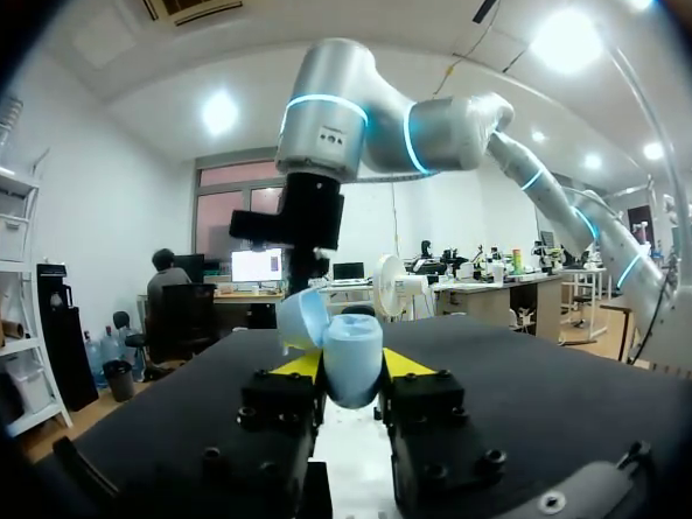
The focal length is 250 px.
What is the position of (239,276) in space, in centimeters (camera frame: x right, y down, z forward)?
(-103.6, 17.1, 223.6)

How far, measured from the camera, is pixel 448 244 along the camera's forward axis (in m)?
2.765

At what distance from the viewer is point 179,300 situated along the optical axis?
136.7cm

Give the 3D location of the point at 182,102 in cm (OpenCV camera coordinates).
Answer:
(-154.5, -147.0, 156.0)

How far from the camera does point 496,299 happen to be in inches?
54.60

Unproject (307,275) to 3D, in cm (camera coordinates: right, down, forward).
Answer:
(-4.0, 1.7, 25.1)

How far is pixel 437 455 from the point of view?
47mm

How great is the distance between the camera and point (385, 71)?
1.601 m

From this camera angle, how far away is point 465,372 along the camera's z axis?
0.294 metres

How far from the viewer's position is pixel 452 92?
177.4 cm

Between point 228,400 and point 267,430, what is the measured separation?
0.256m

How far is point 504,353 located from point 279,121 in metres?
2.726

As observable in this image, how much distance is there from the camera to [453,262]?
174.6 cm

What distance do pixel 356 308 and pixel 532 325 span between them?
1440mm

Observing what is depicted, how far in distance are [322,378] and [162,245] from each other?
3.135 metres

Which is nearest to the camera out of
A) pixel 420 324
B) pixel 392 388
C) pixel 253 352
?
pixel 392 388

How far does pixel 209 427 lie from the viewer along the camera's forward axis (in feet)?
0.596

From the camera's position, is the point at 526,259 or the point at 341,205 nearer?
the point at 341,205

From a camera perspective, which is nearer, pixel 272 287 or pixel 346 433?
pixel 346 433

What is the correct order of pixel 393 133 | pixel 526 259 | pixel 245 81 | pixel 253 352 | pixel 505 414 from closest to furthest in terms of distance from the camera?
pixel 505 414 < pixel 393 133 < pixel 253 352 < pixel 245 81 < pixel 526 259

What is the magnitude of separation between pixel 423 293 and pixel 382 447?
103.8 cm

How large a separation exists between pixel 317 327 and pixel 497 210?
3.498m

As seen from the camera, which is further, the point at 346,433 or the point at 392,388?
the point at 346,433
